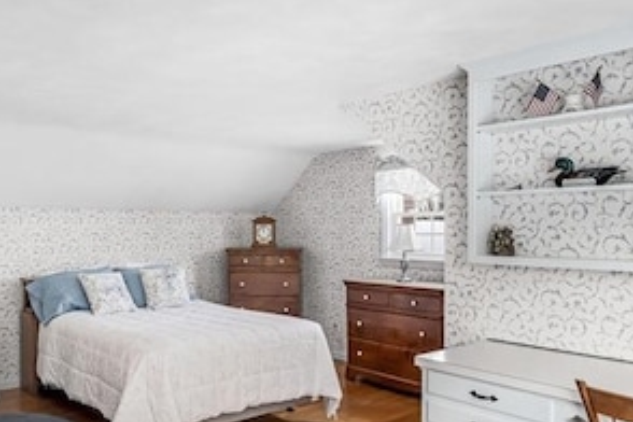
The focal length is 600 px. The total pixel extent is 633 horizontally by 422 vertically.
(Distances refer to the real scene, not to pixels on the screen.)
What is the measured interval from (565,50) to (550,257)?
98cm

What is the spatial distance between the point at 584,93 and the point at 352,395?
312 centimetres

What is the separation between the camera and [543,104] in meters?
3.05

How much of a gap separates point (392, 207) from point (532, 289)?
2.94 m

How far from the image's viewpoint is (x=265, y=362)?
12.9ft

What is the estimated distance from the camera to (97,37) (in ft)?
8.57

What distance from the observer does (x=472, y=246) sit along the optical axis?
3.18 metres

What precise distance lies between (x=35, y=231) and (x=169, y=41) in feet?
10.9

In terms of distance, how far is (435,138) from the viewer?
3562mm

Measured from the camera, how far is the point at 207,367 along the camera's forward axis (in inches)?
144

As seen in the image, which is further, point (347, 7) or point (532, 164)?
point (532, 164)

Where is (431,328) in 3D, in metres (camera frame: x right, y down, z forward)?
(0.91, 0.96, 4.93)

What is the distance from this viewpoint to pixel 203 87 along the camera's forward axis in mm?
3506

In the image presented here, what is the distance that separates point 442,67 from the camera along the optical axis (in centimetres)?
327

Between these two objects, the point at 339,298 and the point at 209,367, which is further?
the point at 339,298

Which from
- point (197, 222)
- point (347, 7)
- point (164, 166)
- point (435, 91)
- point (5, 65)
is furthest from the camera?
point (197, 222)

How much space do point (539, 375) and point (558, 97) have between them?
52.7 inches

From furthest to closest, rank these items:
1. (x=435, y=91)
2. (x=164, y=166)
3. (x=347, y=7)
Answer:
(x=164, y=166) > (x=435, y=91) > (x=347, y=7)

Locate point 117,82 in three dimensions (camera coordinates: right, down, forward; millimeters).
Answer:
(-1132, -718, 3334)

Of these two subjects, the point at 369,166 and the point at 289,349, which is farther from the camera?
the point at 369,166

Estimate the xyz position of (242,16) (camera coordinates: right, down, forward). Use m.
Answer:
(-0.31, -0.78, 2.44)

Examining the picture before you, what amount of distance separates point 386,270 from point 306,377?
6.68ft

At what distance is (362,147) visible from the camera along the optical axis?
612 cm
